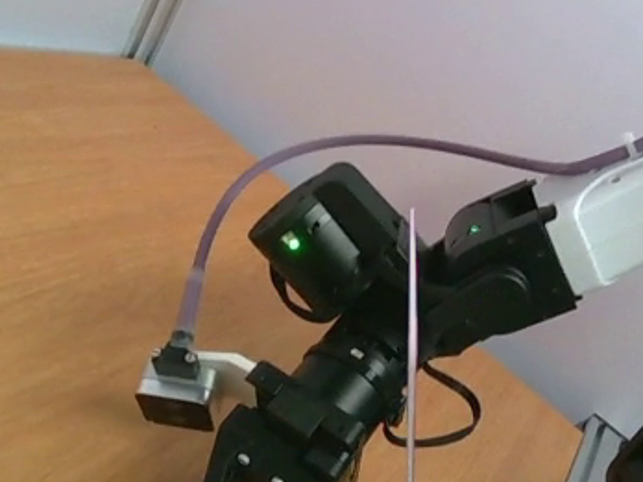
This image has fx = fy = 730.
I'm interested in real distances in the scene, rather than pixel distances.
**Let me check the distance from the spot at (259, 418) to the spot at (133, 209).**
Close to 0.34 metres.

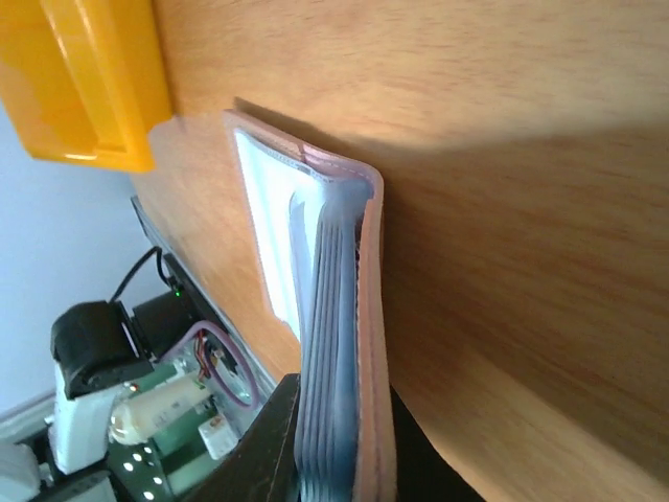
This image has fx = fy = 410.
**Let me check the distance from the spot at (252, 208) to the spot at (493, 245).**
Close to 0.11 metres.

